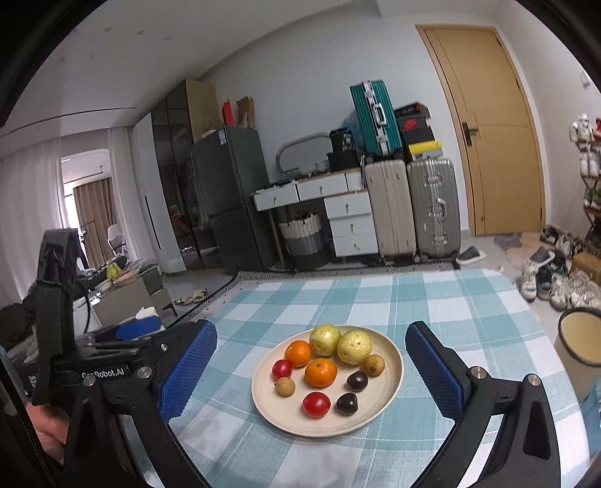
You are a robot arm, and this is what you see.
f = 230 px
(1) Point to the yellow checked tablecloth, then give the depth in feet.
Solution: I don't see the yellow checked tablecloth anywhere in the frame.
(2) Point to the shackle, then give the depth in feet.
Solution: I can't find the shackle in this picture.
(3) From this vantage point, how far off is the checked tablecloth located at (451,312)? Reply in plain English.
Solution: Around 1.3 ft.
